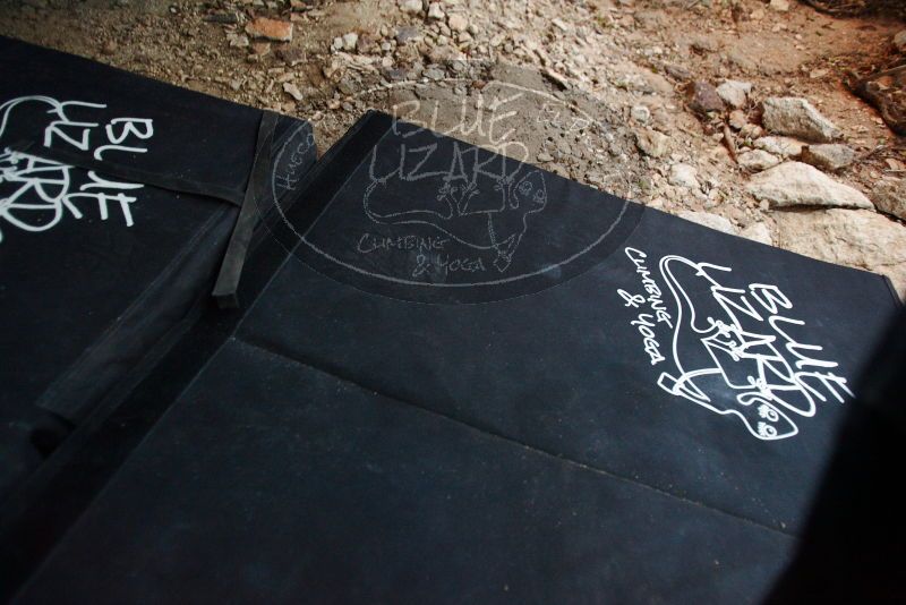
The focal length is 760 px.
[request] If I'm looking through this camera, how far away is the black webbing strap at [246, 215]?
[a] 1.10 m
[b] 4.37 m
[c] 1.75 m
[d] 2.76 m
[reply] a
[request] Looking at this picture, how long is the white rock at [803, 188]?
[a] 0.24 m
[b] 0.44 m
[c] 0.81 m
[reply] a
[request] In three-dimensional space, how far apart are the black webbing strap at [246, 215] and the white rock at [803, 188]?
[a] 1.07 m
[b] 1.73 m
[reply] a
